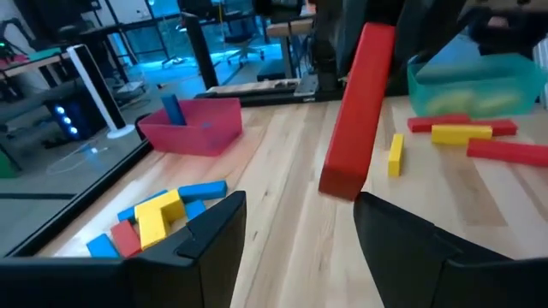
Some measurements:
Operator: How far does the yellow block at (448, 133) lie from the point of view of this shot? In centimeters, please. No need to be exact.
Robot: Estimated at 41 cm.
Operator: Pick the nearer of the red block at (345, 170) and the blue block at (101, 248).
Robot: The red block is closer.
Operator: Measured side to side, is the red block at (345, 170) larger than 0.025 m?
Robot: no
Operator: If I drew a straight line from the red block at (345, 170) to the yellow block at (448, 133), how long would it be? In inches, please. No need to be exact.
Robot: About 16 in.
